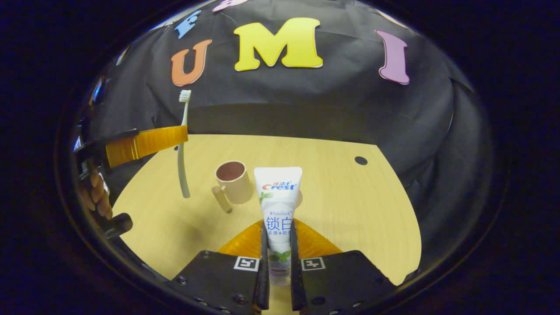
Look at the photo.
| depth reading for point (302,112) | 585 mm |
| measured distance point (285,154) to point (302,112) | 228 mm |
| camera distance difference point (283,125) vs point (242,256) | 576 mm |
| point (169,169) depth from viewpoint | 499 mm |
